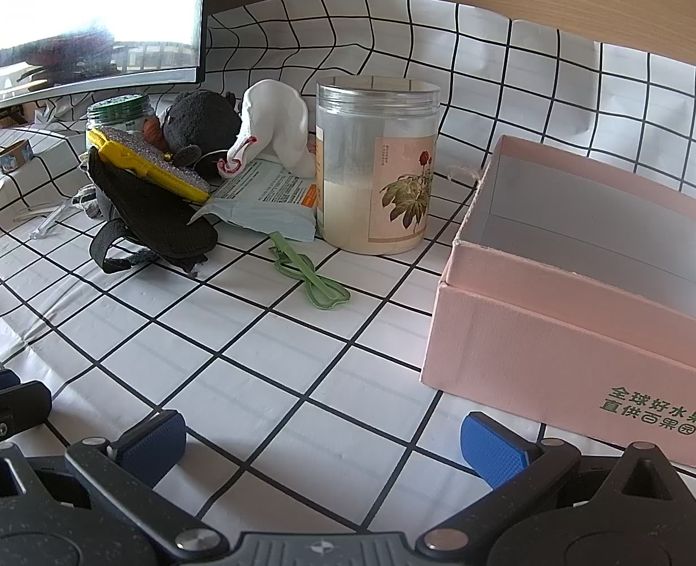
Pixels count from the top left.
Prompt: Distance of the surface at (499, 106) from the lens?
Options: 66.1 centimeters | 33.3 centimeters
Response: 33.3 centimeters

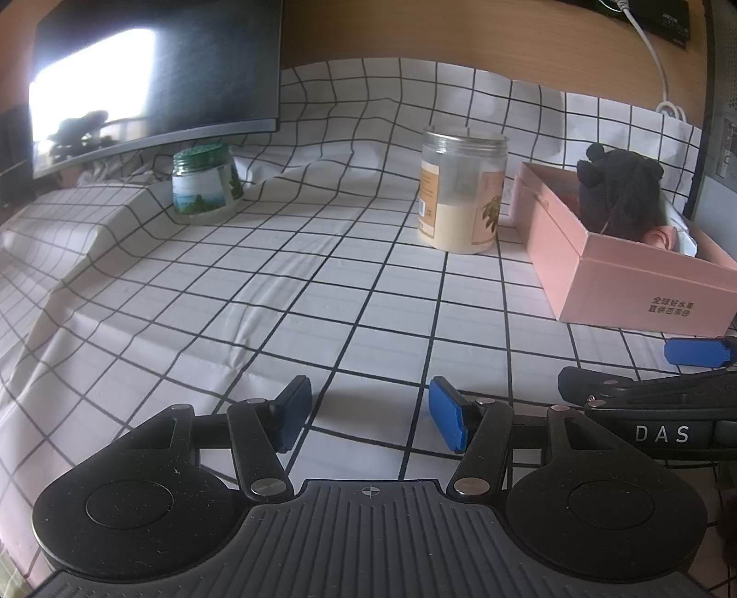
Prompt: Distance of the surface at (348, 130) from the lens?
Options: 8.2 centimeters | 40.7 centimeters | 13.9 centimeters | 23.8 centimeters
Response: 40.7 centimeters

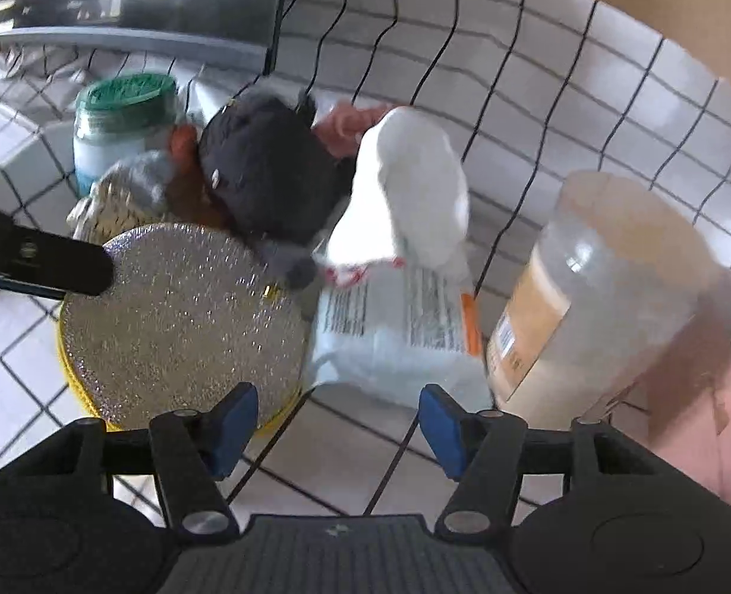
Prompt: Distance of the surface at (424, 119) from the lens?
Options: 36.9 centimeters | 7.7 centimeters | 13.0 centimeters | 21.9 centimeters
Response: 21.9 centimeters

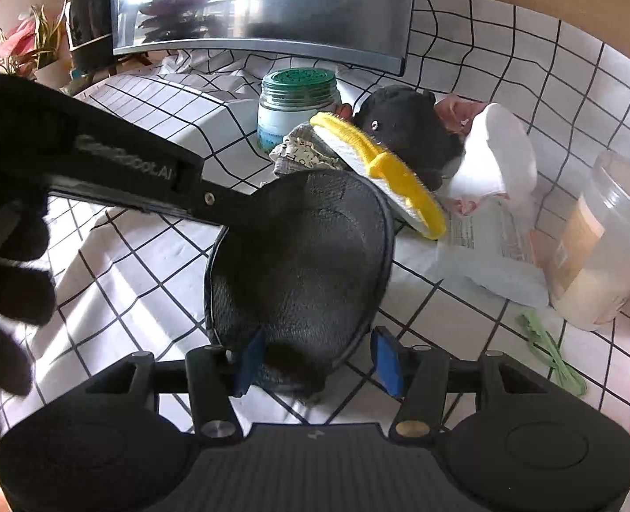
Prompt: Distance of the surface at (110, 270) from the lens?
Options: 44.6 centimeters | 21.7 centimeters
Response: 21.7 centimeters

